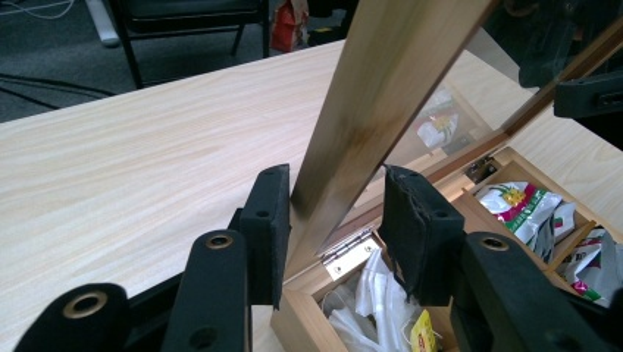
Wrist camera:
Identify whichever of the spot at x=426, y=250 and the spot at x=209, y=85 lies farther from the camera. the spot at x=209, y=85
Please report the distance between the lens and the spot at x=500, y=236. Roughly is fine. approx. 3 in
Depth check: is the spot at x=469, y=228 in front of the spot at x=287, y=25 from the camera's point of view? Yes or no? yes
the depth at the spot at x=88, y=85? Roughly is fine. approx. 48 in
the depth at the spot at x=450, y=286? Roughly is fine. approx. 3 in
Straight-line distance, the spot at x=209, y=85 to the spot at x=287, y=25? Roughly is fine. approx. 48 in
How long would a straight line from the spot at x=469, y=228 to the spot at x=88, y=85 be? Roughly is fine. approx. 57 in
